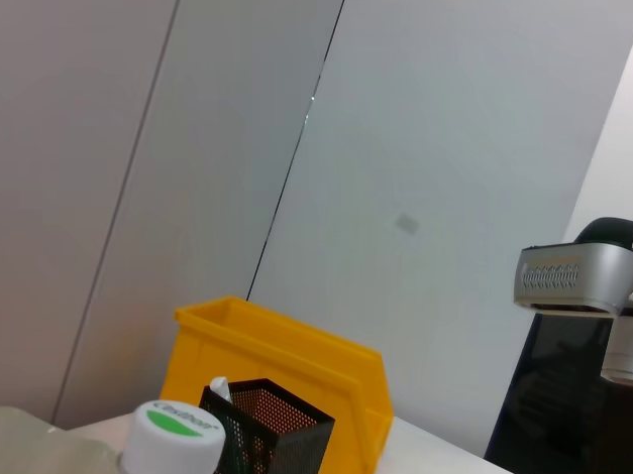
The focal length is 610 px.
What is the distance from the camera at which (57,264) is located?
507 millimetres

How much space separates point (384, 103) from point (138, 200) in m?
0.44

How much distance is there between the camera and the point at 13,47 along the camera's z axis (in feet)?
1.33

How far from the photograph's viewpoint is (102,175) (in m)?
0.52

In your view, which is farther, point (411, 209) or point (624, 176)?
point (624, 176)

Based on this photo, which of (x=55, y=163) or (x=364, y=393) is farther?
(x=364, y=393)

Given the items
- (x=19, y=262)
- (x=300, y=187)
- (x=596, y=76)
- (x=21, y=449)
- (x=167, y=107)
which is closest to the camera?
(x=21, y=449)

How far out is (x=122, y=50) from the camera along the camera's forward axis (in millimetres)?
499

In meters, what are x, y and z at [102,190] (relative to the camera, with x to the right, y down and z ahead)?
(-0.184, -0.040, 0.529)

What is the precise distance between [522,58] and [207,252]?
49.3 cm

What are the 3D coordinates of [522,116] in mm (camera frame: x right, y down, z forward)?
(277, -163, 838)

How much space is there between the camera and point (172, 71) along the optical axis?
567 mm

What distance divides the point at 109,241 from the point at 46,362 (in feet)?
0.38

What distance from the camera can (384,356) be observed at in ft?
2.93

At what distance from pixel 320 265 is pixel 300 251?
0.124 ft

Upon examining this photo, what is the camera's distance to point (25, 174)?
0.45m

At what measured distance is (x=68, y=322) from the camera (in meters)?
0.54

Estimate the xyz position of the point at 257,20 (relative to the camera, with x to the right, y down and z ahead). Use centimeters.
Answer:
(-6.5, -24.1, 68.9)

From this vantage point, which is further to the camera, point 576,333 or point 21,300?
point 576,333

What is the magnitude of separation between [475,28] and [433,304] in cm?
38.6

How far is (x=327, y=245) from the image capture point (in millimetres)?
916

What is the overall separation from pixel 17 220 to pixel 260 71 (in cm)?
36.8

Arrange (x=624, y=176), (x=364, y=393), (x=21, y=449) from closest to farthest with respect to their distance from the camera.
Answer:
(x=21, y=449) < (x=364, y=393) < (x=624, y=176)
